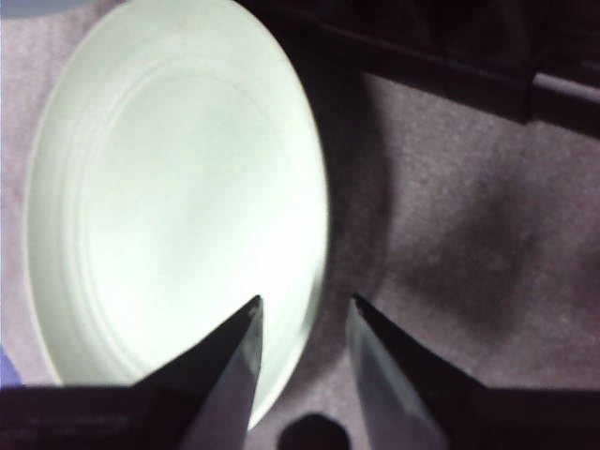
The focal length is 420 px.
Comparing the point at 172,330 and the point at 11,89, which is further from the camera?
the point at 11,89

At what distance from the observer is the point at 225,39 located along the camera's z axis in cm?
17.1

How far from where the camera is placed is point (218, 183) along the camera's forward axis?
19.0cm

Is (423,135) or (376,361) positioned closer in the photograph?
(376,361)

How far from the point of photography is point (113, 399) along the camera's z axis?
0.056m

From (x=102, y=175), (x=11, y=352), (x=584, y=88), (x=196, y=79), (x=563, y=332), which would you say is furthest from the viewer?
(x=11, y=352)

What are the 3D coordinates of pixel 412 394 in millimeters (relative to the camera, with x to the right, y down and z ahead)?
(20, 32, 80)

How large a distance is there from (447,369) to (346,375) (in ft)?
0.247

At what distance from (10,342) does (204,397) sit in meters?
0.314

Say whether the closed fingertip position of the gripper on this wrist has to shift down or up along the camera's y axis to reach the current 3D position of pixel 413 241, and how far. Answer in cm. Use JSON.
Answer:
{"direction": "up", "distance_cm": 2.0}

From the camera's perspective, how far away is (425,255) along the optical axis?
141mm

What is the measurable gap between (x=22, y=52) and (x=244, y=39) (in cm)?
24.9

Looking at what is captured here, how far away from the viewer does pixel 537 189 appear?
12.4 centimetres

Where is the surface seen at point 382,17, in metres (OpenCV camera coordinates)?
(0.021, -0.057, 0.118)

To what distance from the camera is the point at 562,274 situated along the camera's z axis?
12.0 centimetres

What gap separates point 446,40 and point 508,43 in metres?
0.015

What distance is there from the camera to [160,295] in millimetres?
209

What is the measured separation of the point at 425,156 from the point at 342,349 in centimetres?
7.6

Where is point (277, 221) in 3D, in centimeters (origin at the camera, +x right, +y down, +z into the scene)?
(-1.2, -0.1, 16.9)

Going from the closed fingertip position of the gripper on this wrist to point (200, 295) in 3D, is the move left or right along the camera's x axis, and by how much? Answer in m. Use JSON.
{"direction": "left", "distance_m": 0.049}

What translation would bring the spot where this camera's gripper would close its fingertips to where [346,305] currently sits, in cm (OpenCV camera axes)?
(1.5, 0.4, 2.3)

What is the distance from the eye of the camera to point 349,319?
0.133 m

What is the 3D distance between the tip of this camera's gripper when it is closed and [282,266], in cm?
3.6

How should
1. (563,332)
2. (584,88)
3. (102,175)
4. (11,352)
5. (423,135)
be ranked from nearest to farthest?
(584,88)
(563,332)
(423,135)
(102,175)
(11,352)

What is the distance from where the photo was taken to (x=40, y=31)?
29.8 cm

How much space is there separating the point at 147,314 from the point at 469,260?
0.158 metres

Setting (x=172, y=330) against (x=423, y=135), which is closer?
(x=423, y=135)
